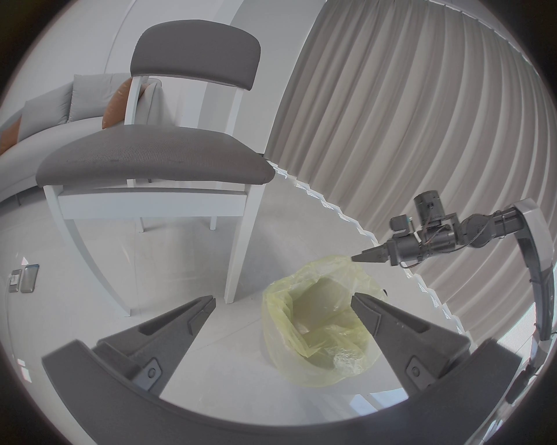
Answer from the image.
Prompt: Need depth of the spot at x=274, y=202 from the camera.
Response: Around 115.3 cm

Prompt: Could you figure out which of the spot at x=176, y=115 and the spot at x=177, y=198 is farther away?
Response: The spot at x=176, y=115

Prompt: From this vantage point, how far off is the spot at x=269, y=267?
Response: Around 63.3 cm

Prompt: How far would I have to move to get from the spot at x=176, y=115 to the spot at x=177, y=198 in a straight line?
Response: Around 106.1 cm

Prompt: Please compare the spot at x=219, y=205 and the spot at x=191, y=288 and say which is nearer to the camera.
Response: The spot at x=219, y=205

Prompt: Tell me how far into the scene the spot at x=159, y=198 sits, measured from the camera.
Response: Around 16.9 cm

